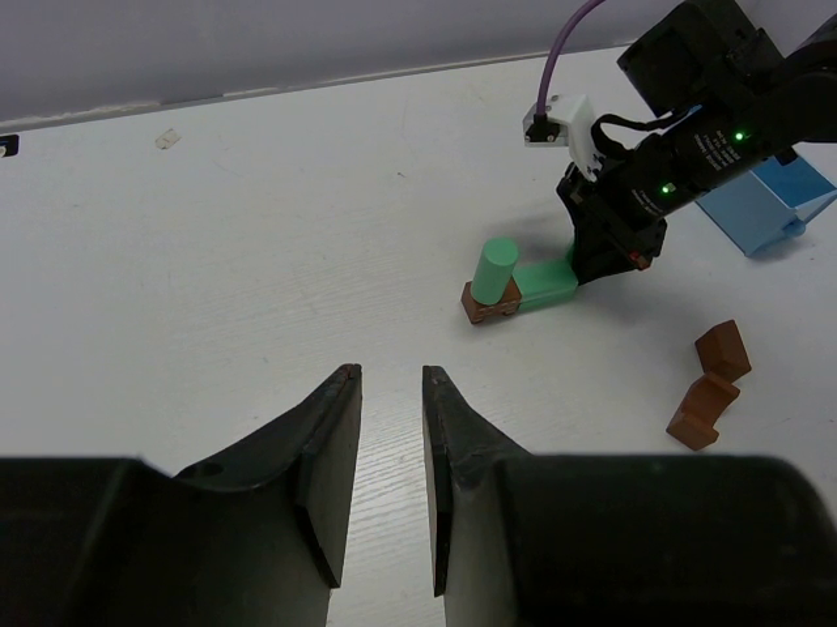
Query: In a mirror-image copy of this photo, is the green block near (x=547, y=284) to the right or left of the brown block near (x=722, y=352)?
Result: right
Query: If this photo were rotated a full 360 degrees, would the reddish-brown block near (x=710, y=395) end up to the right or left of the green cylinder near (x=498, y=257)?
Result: right
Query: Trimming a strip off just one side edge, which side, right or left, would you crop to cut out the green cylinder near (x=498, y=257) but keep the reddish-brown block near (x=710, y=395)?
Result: left
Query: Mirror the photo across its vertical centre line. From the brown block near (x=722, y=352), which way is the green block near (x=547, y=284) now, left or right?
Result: right
